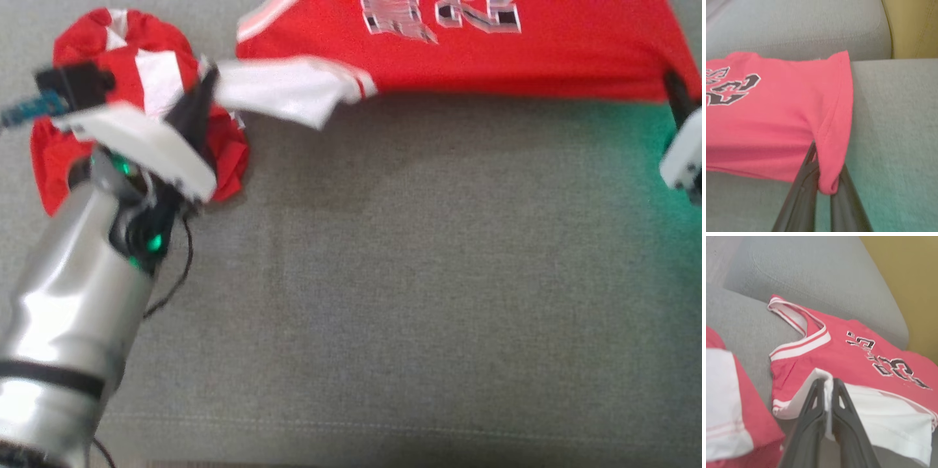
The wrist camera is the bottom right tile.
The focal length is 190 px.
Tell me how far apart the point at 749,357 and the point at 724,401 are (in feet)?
0.345

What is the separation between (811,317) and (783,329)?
48 mm

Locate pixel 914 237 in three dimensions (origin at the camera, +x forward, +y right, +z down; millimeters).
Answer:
(835, 396, -491)

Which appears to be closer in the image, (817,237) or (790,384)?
(790,384)

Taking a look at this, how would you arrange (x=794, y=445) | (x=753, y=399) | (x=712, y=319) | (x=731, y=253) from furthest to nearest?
(x=731, y=253)
(x=712, y=319)
(x=753, y=399)
(x=794, y=445)

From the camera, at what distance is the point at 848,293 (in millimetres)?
525

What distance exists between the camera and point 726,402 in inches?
4.32

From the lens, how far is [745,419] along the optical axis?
0.112m

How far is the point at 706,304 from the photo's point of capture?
0.785ft

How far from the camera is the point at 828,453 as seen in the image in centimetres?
17.8

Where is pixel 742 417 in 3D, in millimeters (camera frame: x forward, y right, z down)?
(111, -47, 39)

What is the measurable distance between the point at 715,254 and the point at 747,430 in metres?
1.074

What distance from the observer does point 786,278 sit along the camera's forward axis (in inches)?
17.37

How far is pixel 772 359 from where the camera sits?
217mm

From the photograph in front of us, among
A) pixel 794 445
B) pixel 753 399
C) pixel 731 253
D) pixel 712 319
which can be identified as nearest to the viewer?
pixel 794 445

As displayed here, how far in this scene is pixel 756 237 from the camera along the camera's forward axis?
19.81 inches

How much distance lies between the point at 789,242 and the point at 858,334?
0.348 meters

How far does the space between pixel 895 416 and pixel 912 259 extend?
0.858 meters

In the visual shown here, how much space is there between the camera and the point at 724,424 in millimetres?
100

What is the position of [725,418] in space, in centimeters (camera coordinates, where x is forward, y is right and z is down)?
(10.3, -5.3, 3.7)

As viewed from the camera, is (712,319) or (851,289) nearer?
(712,319)

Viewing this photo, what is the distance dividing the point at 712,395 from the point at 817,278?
17.08 inches

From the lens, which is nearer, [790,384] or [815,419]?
[815,419]
